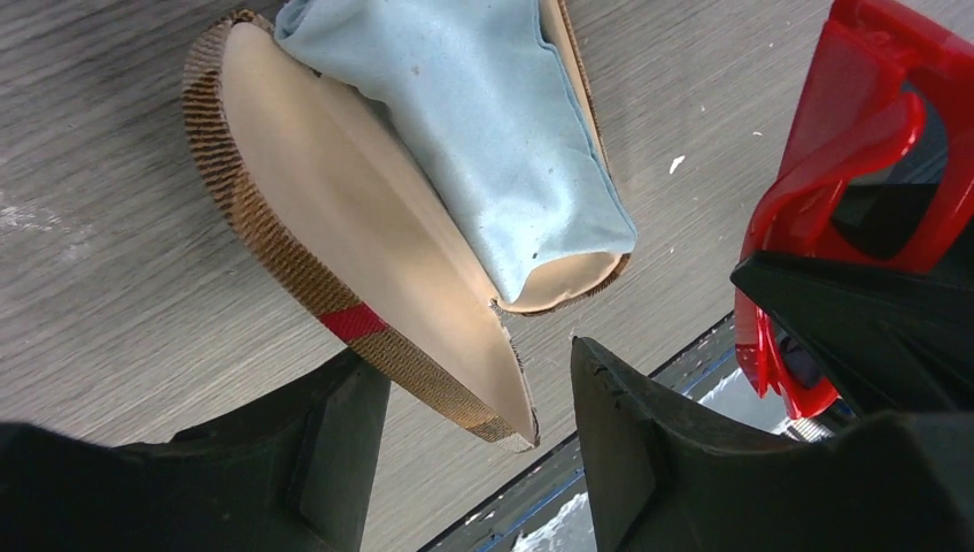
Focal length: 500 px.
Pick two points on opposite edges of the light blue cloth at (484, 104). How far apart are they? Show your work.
Real span ≈ 5.1 cm
Edges: (418, 163), (551, 46)
Apparent span = √((551 − 418)² + (163 − 46)²) = 177 px
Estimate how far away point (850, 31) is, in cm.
9.2
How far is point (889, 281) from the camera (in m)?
0.112
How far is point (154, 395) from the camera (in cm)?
15.7
